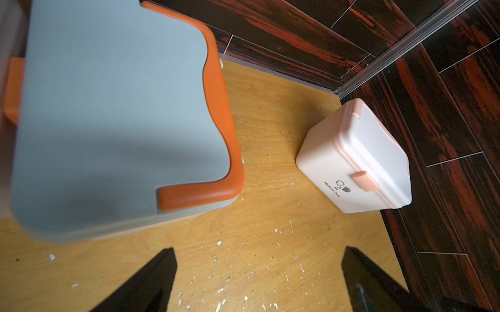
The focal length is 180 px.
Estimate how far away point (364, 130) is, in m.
0.350
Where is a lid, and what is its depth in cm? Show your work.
Position in the image: (372, 148)
Opposite edges: (342, 120), (410, 202)
Apparent size = √((410 - 342)² + (202 - 120)²) = 107 px
Actual size ≈ 21.2 cm
Distance from the camera = focal length · actual size / apparent size = 180 · 21.2 / 107 = 35.7 cm
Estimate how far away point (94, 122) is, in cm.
12.3
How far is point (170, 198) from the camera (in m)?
0.133
